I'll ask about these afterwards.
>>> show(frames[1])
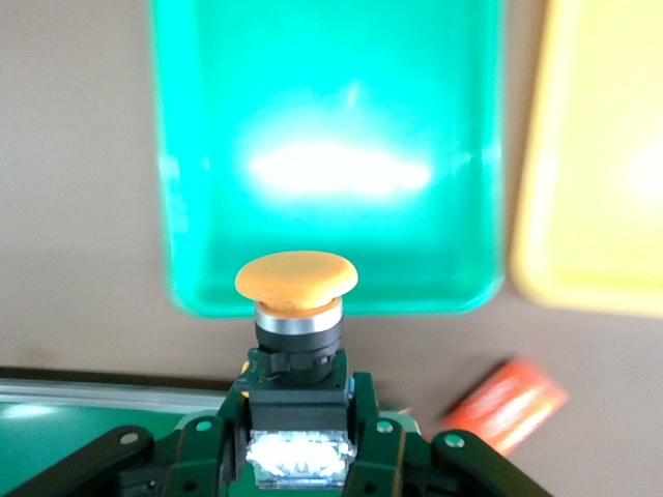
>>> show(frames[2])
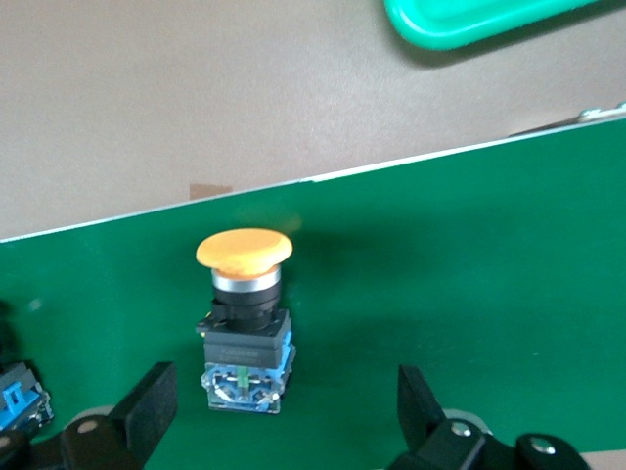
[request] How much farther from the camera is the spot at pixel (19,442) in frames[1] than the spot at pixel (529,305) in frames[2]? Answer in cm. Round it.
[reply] 11cm
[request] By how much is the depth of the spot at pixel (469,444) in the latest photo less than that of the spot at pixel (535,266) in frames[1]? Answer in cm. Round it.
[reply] 20cm
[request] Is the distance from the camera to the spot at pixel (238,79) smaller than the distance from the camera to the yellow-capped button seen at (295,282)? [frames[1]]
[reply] no
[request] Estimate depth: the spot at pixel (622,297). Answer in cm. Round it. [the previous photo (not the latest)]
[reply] ~30cm
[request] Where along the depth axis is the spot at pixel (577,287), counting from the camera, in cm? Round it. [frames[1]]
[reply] ~30cm
